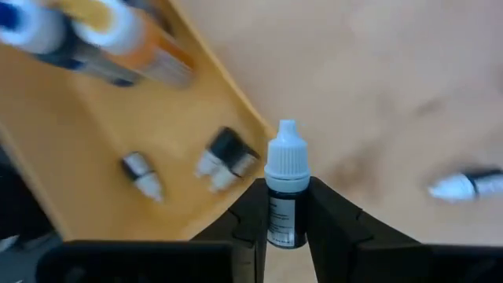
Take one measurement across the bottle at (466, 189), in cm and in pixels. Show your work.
Actual size ≈ 1.9 cm
Edge pixels: (464, 174), (468, 200)
Apparent size = √((468 - 464)² + (200 - 174)²) = 26 px
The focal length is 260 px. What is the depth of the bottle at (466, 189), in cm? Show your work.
Depth = focal length · actual size / apparent size = 260 · 1.9 / 26 = 19.0 cm
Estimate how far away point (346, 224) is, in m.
0.065
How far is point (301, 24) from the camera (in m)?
0.214
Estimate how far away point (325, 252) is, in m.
0.073
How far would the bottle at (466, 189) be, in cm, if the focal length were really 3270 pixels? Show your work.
Depth = focal length · actual size / apparent size = 3270 · 1.9 / 26 = 239.0 cm
